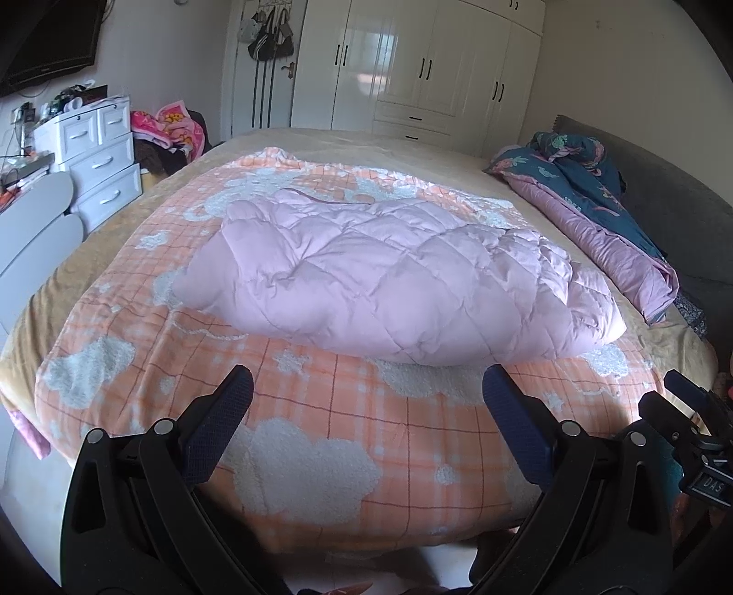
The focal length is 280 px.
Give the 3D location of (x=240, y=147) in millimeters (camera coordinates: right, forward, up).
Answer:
(-542, 1017, 624)

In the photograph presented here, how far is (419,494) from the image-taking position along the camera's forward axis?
0.205 meters

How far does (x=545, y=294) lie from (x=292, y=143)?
124.8cm

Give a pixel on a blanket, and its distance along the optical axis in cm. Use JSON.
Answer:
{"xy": [348, 435], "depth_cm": 23.5}

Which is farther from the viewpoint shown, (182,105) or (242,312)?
(182,105)

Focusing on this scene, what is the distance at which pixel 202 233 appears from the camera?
447 mm

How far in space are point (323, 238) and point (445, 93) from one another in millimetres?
2853

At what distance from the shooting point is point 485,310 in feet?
0.874

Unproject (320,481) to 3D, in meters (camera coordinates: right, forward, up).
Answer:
(-0.039, 0.200, -0.163)

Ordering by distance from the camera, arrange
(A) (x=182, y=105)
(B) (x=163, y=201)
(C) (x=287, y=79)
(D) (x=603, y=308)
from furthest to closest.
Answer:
(C) (x=287, y=79) > (A) (x=182, y=105) > (B) (x=163, y=201) > (D) (x=603, y=308)

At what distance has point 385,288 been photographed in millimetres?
250

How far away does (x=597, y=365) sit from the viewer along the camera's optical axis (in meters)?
0.330

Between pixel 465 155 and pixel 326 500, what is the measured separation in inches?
82.32

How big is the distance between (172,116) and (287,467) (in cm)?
249.1

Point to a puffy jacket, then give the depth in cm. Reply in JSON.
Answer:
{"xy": [390, 279], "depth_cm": 25.5}

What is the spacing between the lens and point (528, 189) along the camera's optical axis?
41.35 inches

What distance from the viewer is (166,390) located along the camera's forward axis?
0.211 meters

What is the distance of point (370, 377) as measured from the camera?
288 mm

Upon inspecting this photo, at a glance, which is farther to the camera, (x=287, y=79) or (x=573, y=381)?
(x=287, y=79)
